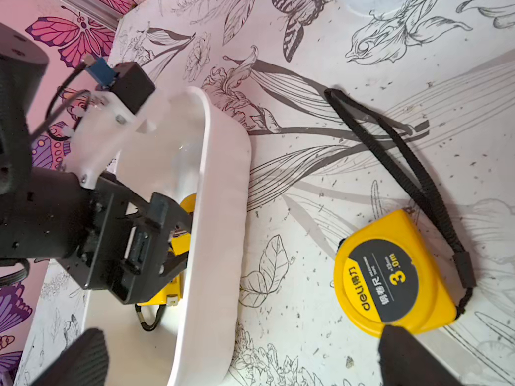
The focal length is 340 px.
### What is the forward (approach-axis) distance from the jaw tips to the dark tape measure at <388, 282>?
2.7 inches along the approach axis.

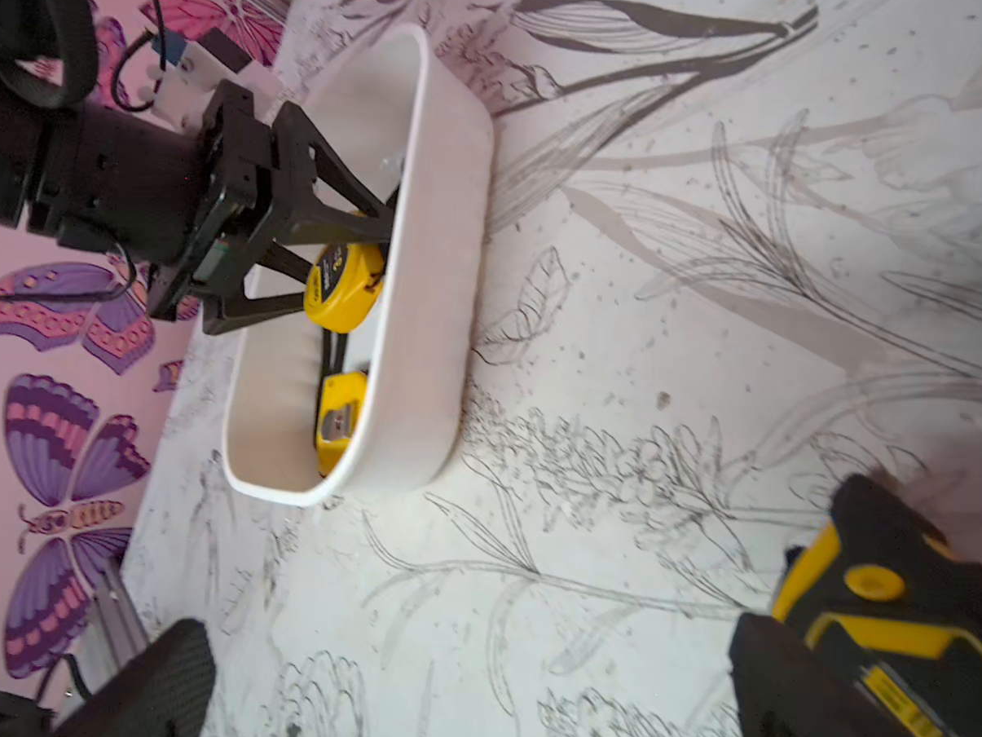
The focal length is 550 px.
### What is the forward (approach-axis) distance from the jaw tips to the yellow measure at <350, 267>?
8.4 inches along the approach axis.

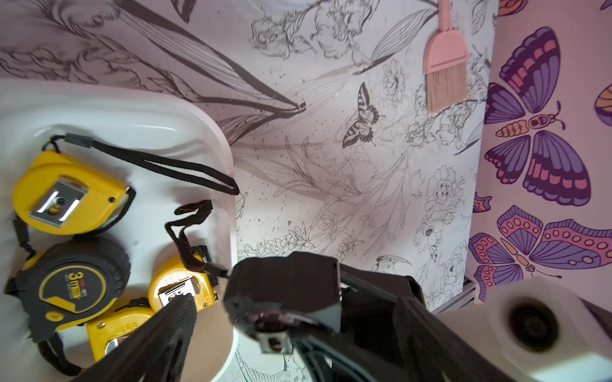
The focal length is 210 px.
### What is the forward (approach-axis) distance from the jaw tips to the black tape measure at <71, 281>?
2.1 inches along the approach axis.

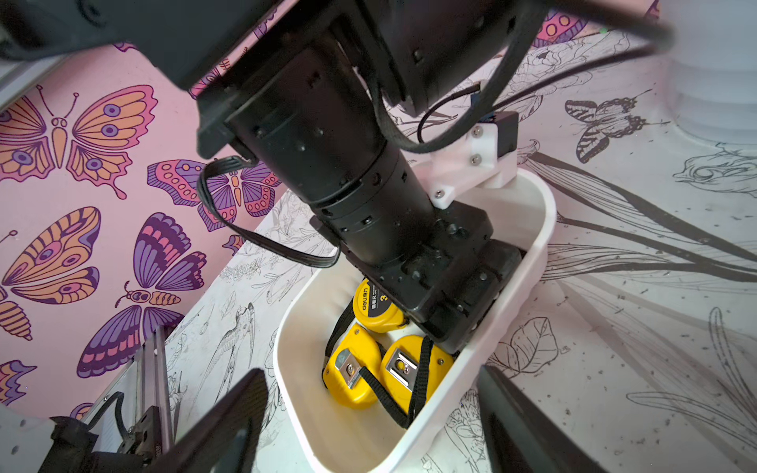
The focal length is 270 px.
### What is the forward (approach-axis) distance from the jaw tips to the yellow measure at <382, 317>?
4.9 inches along the approach axis.

